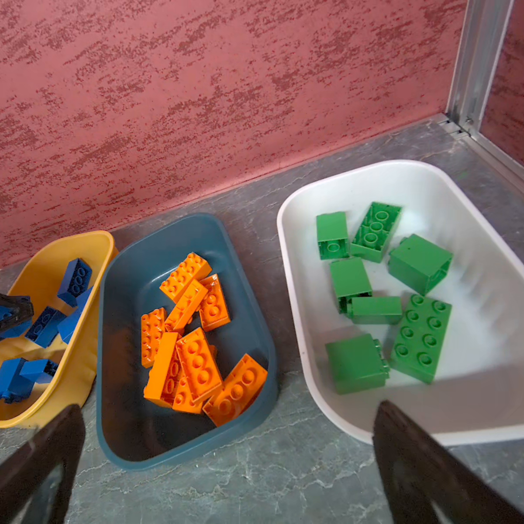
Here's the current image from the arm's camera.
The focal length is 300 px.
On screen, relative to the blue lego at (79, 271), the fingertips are lower.
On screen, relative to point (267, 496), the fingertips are higher.
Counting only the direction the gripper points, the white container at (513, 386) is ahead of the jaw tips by 89 mm.
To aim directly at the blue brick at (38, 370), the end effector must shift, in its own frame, down.
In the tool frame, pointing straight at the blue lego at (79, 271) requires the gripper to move down.
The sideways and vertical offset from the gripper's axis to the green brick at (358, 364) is 110 mm right and 93 mm down.
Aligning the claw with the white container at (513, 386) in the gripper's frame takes 216 mm right and 92 mm down.
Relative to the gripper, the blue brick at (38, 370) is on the left.
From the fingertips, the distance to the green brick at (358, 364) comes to 182 mm.
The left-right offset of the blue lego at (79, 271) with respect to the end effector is 222 mm left.
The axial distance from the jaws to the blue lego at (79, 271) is 340 mm.
